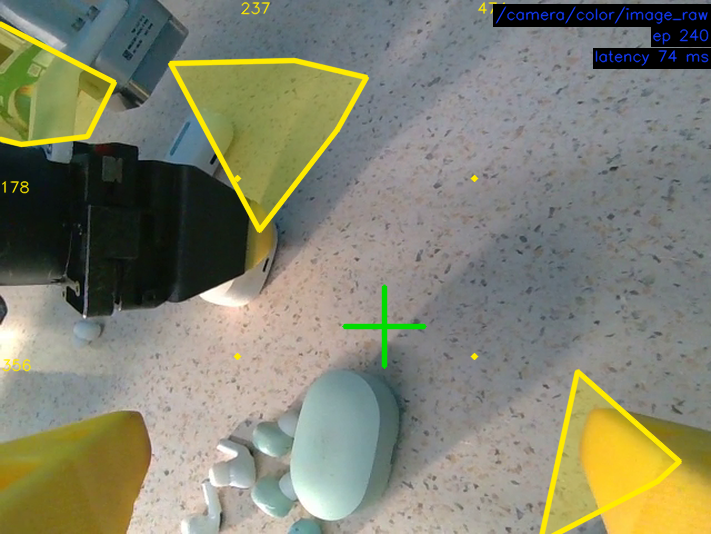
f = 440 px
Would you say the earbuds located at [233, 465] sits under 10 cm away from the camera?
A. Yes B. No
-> B
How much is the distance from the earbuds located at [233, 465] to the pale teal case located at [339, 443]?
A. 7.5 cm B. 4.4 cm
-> A
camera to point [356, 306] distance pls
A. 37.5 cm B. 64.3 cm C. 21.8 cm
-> C
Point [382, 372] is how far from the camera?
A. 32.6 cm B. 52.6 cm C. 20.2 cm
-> C
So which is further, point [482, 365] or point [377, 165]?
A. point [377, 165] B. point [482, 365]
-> A
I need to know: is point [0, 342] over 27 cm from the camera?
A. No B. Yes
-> B
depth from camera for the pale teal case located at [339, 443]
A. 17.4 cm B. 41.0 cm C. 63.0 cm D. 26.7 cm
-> A
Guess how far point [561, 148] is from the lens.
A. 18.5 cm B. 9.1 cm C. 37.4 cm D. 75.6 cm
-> A
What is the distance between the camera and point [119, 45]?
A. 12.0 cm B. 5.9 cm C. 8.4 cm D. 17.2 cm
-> D
